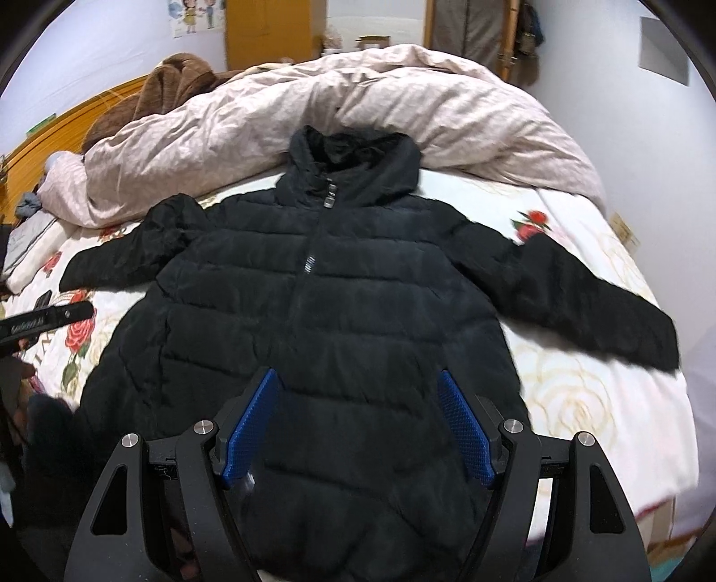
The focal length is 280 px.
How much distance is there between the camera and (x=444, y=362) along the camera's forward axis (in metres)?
0.25

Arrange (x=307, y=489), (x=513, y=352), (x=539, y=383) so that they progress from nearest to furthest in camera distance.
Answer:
(x=307, y=489)
(x=539, y=383)
(x=513, y=352)

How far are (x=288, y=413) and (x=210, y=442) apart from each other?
0.542ft

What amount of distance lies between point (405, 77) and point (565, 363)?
2.229 feet

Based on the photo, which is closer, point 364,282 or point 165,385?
point 165,385

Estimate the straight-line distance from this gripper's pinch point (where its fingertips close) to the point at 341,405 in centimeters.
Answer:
11.4

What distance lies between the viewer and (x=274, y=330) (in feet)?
0.92

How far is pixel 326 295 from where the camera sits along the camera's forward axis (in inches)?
12.35

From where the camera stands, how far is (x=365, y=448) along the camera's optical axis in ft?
0.67

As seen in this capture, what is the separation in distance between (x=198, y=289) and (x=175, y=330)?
0.216 feet

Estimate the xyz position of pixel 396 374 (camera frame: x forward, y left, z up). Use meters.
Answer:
(0.247, -0.037, -0.068)

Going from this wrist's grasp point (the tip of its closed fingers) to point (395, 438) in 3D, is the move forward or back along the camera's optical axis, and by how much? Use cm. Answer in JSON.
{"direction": "forward", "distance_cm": 8.2}

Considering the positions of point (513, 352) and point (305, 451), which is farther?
point (513, 352)

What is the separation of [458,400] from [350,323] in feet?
0.65

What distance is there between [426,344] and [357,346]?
69 millimetres

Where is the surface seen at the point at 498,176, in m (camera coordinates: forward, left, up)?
(0.565, -0.349, 0.305)

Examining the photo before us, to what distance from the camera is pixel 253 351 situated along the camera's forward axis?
260 millimetres

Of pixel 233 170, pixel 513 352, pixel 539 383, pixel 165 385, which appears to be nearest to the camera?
pixel 165 385

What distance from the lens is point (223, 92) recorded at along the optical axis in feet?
1.56

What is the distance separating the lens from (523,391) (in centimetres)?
25.8

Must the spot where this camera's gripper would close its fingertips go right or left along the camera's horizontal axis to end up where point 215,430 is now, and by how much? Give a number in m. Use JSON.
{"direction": "left", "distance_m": 0.045}

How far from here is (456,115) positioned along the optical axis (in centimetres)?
49.9

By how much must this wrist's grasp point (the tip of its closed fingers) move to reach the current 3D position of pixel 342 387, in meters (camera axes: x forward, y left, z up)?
(0.110, 0.014, -0.042)

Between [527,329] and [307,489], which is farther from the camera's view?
[527,329]

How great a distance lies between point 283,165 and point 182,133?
0.891ft

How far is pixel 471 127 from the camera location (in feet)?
1.64

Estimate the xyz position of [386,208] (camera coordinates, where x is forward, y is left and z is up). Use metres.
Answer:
(0.408, -0.047, 0.142)
